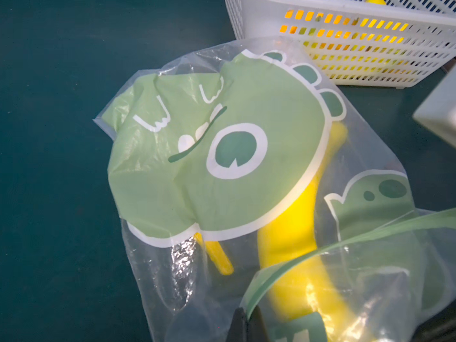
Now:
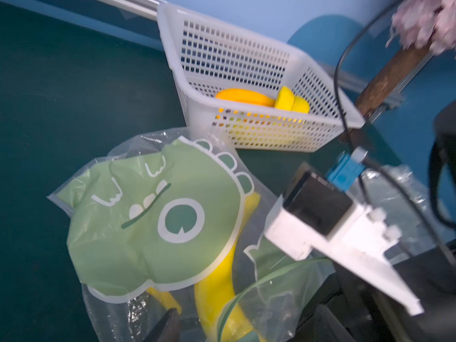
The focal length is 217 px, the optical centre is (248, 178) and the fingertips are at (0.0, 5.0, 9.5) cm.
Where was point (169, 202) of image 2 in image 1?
[223, 128]
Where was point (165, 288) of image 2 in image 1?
[213, 236]
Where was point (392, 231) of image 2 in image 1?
out of view
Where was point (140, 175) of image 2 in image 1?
[193, 99]
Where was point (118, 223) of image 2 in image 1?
[165, 155]
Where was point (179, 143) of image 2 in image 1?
[242, 58]
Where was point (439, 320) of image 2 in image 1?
out of view
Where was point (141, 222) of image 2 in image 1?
[191, 156]
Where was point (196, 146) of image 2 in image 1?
[264, 59]
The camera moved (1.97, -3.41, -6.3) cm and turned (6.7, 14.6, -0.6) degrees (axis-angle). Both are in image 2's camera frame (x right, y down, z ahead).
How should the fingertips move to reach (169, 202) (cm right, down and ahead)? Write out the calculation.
Match in image 1: (223, 128)
Lens distortion: small, but non-square pixels can throw off triangulation
Estimated depth ≈ 19.4 cm
Right of the camera ≈ -7.1 cm
Down from the camera ≈ 2.0 cm
Offset = (right, down, depth) - fingertips = (-7.1, 2.0, 19.4) - (0.0, 5.0, 9.5) = (-7.1, -3.0, 9.9) cm
Between the fingers? no
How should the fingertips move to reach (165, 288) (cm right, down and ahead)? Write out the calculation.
Match in image 1: (213, 236)
Lens distortion: small, but non-square pixels can throw off triangulation
Estimated depth ≈ 16.8 cm
Right of the camera ≈ -6.4 cm
Down from the camera ≈ 7.9 cm
Offset = (right, down, depth) - fingertips = (-6.4, 7.9, 16.8) - (0.0, 5.0, 9.5) = (-6.4, 2.9, 7.3) cm
Between the fingers? no
